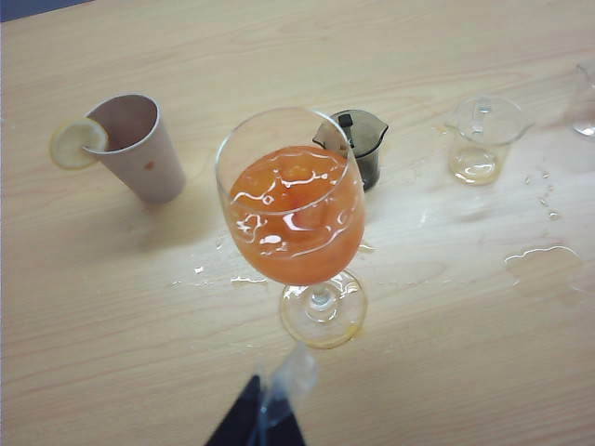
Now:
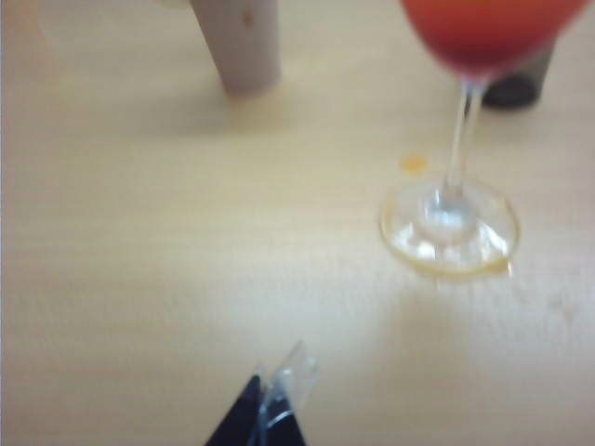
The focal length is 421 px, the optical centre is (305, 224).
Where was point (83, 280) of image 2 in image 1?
[85, 405]
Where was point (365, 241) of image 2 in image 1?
[273, 331]
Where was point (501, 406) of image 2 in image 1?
[360, 433]
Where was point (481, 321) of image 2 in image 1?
[347, 379]
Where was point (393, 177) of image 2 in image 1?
hidden
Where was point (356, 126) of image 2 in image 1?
hidden
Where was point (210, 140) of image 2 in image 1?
[143, 257]
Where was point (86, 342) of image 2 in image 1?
out of view
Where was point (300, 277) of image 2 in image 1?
[235, 370]
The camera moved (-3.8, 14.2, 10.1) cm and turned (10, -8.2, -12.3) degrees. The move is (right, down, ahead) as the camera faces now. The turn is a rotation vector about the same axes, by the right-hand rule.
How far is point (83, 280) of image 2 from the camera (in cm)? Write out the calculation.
Match in image 1: (85, 405)
Lens distortion: small
With the camera's turn undone = (85, 405) rotated by (-10, 8.2, 12.3) degrees = (101, 435)
Shift in y = 435 − 280 = 155 px
Pixels from centre = 435 − 224 = 211 px
Depth = (focal length × move down − pixels from centre × move ahead) / shift = (421 × 14.2 − 211 × 10.1) / 155 = (5978.2 − 2131.1) / 155 = 3847.1 / 155 = 24.8 cm
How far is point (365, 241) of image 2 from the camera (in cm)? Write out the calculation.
Match in image 1: (273, 331)
Lens distortion: small
With the camera's turn undone = (273, 331) rotated by (-10, 8.2, 12.3) degrees = (301, 409)
Shift in y = 409 − 241 = 168 px
Pixels from centre = 409 − 224 = 185 px
Depth = (focal length × move down − pixels from centre × move ahead) / shift = (421 × 14.2 − 185 × 10.1) / 168 = (5978.2 − 1868.5) / 168 = 4109.7 / 168 = 24.5 cm
